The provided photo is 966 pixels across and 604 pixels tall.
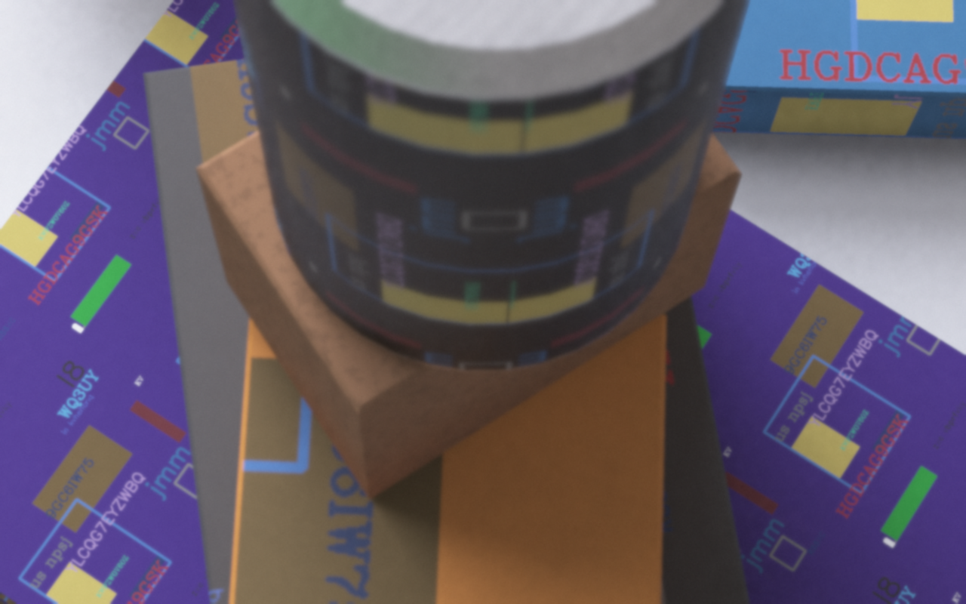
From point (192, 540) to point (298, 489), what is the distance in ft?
0.418

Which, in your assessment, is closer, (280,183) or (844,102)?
(280,183)

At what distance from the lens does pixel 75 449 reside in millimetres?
578

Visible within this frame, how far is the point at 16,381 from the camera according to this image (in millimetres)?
583

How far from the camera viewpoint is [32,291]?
589 millimetres

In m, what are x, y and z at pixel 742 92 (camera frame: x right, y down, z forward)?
(0.062, -0.050, 0.607)

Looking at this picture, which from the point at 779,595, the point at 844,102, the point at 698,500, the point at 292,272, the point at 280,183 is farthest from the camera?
the point at 844,102

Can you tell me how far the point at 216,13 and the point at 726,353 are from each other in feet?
0.480

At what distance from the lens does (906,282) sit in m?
0.623

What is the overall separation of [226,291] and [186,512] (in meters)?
0.095

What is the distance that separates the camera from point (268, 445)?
17.84 inches

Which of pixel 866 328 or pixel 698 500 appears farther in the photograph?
pixel 866 328

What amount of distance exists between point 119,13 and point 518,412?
0.228 m

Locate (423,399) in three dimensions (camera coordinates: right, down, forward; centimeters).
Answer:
(-0.9, 1.6, 40.9)

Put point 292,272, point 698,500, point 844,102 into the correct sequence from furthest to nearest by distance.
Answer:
point 844,102, point 698,500, point 292,272

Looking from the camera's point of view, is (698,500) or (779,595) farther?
(779,595)

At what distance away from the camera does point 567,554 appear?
44.8 centimetres

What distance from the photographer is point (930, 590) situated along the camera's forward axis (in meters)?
0.572

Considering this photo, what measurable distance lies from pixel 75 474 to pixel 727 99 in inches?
7.00

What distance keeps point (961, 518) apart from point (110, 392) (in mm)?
196

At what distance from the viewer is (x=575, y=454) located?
45.4cm

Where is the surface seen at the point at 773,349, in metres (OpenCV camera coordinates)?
(0.067, 0.011, 0.587)

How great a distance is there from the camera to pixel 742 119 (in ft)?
2.047
